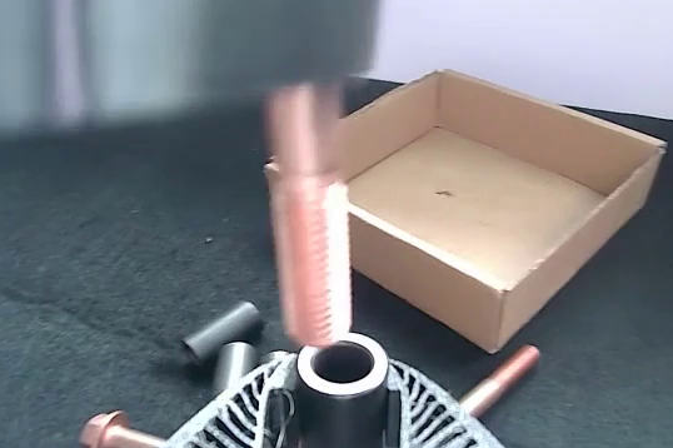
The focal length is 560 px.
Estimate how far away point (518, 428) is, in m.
0.232
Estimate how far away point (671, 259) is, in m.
0.302
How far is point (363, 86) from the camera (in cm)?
47.6
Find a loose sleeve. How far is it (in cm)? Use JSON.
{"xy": [220, 328], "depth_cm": 25.6}
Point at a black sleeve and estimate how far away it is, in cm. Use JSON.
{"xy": [339, 428], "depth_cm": 12.5}
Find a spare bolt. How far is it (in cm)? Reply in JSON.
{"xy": [113, 433], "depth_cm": 22.3}
